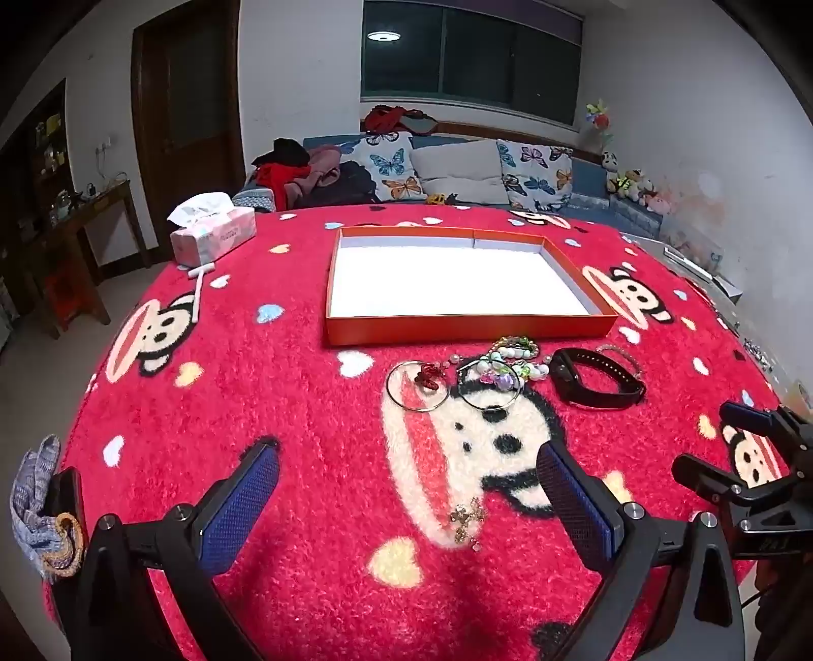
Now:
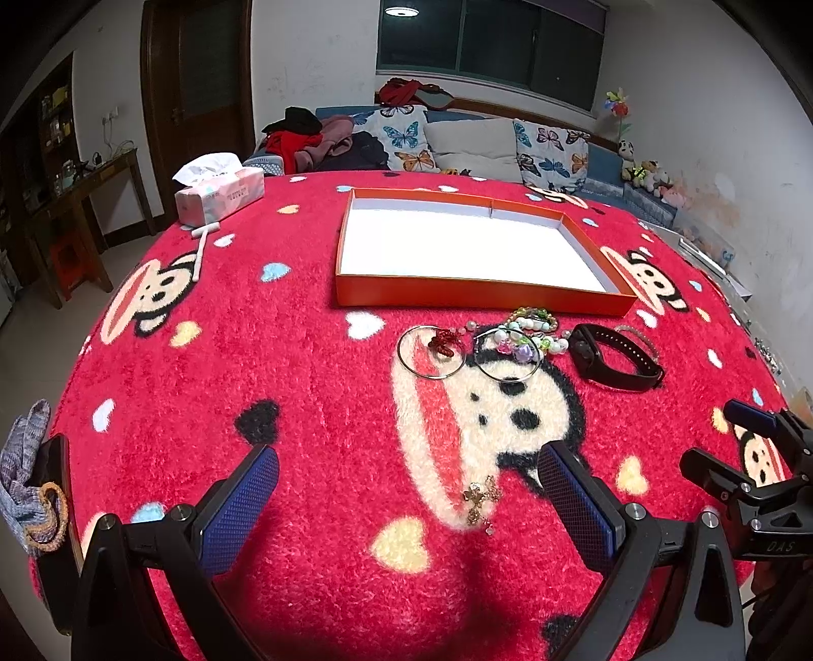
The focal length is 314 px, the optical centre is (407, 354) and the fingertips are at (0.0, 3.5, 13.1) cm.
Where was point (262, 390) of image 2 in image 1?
[263, 427]
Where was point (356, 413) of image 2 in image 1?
[350, 446]
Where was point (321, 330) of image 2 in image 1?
[315, 369]
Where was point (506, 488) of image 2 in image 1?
[491, 509]
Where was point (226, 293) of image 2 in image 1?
[225, 334]
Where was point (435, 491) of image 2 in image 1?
[424, 514]
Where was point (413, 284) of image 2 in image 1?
[399, 323]
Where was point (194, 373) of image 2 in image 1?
[198, 412]
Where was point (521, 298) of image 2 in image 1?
[503, 327]
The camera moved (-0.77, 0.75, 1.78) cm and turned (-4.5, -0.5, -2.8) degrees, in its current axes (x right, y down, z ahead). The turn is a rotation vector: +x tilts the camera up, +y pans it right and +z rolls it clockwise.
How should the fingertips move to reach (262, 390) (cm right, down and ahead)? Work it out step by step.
Same point in image 1: (263, 427)
Lens distortion: small
Without the rotation = (263, 427) rotated by (4.5, 0.5, 2.8) degrees = (266, 394)
Parallax in x = 266 - 262 = 4 px, too small to triangulate
Depth ≈ 19.2 cm
Right of the camera ≈ -9.7 cm
Down from the camera ≈ 2.4 cm
From the fingertips = (right, down, depth) - fingertips = (-9.7, 2.4, 19.2) - (0.0, 3.5, 13.1) = (-9.7, -1.1, 6.1) cm
Between the fingers? no
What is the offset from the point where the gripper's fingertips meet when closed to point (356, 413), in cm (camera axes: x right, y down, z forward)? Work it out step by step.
Same point in image 1: (350, 446)
Lens distortion: small
Without the rotation = (350, 446) rotated by (4.5, 0.5, 2.8) degrees = (350, 417)
Parallax in x = 350 - 356 = -6 px, too small to triangulate
Depth ≈ 18.7 cm
Right of the camera = (x - centre x) × depth / focal length = (356 - 407) × 18.7 / 314 = -3.0 cm
Down from the camera = (y - centre y) × depth / focal length = (413 - 354) × 18.7 / 314 = 3.5 cm
From the fingertips = (right, down, depth) - fingertips = (-3.0, 3.5, 18.7) - (0.0, 3.5, 13.1) = (-3.0, 0.0, 5.6) cm
Between the fingers? no
